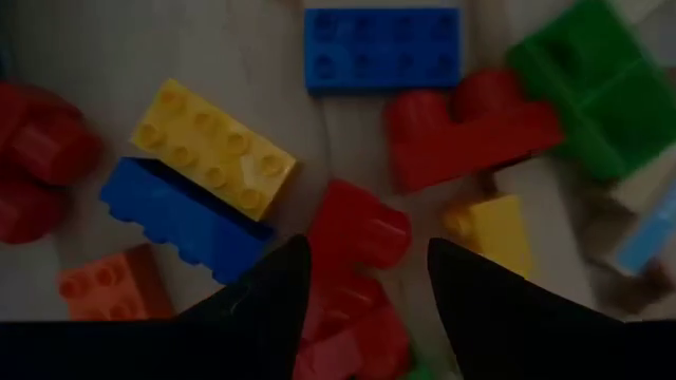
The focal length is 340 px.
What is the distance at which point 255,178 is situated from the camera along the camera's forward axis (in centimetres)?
14.3

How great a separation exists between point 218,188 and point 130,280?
56mm

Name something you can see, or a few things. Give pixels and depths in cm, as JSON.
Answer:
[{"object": "red block", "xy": [354, 238], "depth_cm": 13.7}, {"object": "yellow brick", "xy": [211, 148], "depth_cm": 14.2}]

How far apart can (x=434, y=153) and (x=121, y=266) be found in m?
0.139

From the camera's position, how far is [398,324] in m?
0.137

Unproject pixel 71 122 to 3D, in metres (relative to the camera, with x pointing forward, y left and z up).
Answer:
(0.144, 0.114, 0.029)

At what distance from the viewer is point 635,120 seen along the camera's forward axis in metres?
0.132

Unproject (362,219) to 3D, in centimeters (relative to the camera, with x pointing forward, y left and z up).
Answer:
(13.7, -0.9, -1.1)

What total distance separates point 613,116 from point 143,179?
186 millimetres

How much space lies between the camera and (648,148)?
12.6 cm

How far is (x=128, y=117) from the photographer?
16.1 cm

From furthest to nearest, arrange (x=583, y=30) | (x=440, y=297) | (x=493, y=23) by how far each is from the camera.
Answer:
(x=493, y=23) > (x=583, y=30) > (x=440, y=297)

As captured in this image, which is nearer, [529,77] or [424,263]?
[529,77]

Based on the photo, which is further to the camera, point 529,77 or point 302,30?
point 302,30

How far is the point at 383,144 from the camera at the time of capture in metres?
0.162

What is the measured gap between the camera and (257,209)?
0.143 m

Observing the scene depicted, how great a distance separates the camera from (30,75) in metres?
0.161

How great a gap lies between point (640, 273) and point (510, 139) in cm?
9.9
